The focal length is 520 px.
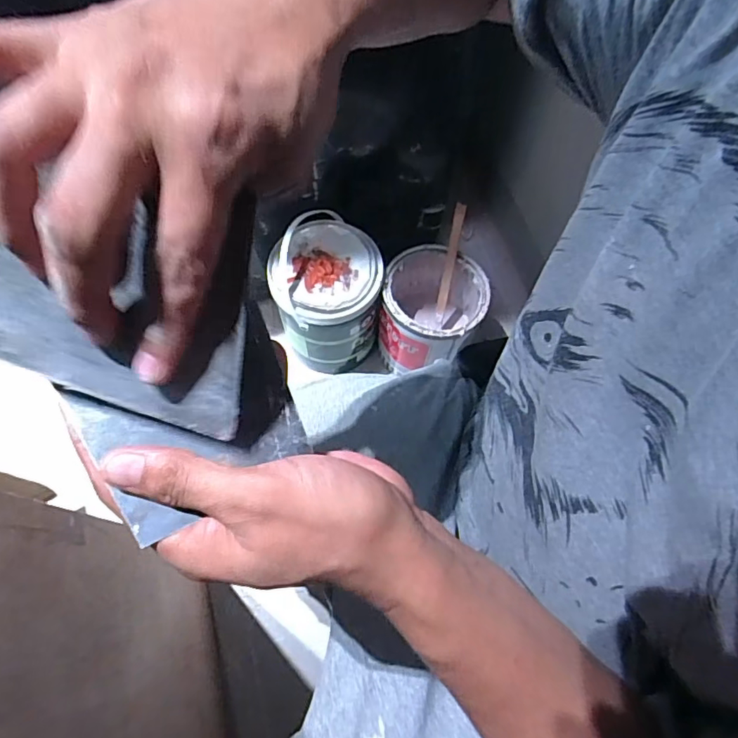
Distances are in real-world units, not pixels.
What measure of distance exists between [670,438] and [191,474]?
0.24 metres

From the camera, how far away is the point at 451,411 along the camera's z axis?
0.48 metres

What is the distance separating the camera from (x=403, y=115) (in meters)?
0.70

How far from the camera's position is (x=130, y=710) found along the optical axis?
47.3 cm

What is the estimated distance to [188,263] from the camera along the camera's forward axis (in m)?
0.18

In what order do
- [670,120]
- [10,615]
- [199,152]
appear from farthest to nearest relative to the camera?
1. [10,615]
2. [670,120]
3. [199,152]

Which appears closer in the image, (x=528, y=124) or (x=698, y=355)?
(x=698, y=355)

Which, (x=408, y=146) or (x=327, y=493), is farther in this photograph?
(x=408, y=146)

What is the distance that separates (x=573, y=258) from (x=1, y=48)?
29.7 centimetres

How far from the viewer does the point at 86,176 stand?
0.15 meters

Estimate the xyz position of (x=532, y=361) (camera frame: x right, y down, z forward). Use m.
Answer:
(0.117, -0.005, 0.372)

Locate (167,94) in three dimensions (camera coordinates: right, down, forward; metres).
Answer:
(-0.062, -0.084, 0.159)

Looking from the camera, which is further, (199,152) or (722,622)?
(722,622)

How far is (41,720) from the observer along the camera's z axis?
1.135 feet

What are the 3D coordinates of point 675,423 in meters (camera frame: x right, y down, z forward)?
(0.163, 0.029, 0.274)

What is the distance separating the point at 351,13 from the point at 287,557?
0.714 feet

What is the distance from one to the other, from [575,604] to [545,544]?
39mm

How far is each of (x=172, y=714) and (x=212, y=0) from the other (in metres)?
0.63

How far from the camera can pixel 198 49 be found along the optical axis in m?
0.17

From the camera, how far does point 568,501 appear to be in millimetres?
334

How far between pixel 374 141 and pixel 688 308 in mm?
575

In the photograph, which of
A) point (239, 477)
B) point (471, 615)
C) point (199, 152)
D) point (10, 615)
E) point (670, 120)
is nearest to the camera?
point (199, 152)

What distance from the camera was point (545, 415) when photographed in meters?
0.34
